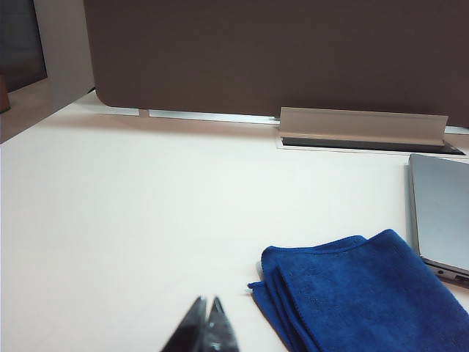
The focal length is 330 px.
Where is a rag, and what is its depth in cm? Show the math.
Location: (366, 293)
Endpoints: (252, 290), (449, 290)
Size in pixels = 449 - 252 = 197 px
Actual size ≈ 17.4 cm
Distance from the camera = focal length * actual size / size in pixels = 330 * 17.4 / 197 = 29.1 cm
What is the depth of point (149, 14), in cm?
67.6
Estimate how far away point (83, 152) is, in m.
0.585
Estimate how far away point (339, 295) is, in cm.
30.2
